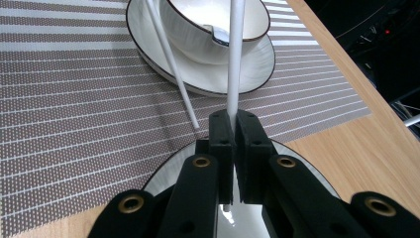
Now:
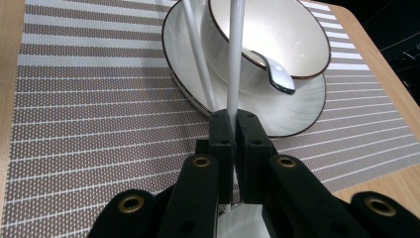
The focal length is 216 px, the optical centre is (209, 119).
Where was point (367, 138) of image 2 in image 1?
[317, 99]
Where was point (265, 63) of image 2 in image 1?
[212, 30]
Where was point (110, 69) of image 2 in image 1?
[83, 52]
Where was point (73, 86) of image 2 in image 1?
[51, 67]
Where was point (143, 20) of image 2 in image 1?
[109, 10]
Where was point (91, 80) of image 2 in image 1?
[66, 61]
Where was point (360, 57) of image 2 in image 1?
[309, 34]
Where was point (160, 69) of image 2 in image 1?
[129, 50]
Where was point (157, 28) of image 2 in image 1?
[122, 16]
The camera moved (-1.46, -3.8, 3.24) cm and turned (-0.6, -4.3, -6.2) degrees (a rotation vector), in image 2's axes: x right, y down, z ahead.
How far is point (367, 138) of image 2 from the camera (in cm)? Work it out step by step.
Match in image 1: (317, 99)
Lens distortion: small
Without the rotation = (317, 99) rotated by (0.6, 4.3, 6.2) degrees = (340, 109)
Shift in y = 109 - 138 = -29 px
Pixels from centre = 109 - 119 = -10 px
Depth = (focal length * move down - pixels from centre * move ahead) / shift = (216 * (-3.8) - (-10) * 3.24) / (-29) = (-820.8 - (-32.4)) / (-29) = -788.4 / (-29) = 27.2 cm
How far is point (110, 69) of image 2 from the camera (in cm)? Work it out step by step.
Match in image 1: (83, 52)
Lens distortion: small
Without the rotation = (83, 52) rotated by (0.6, 4.3, 6.2) degrees = (111, 40)
Shift in y = 40 - 69 = -29 px
Pixels from centre = 40 - 119 = -79 px
Depth = (focal length * move down - pixels from centre * move ahead) / shift = (216 * (-3.8) - (-79) * 3.24) / (-29) = (-820.8 - (-255.96)) / (-29) = -564.84 / (-29) = 19.5 cm
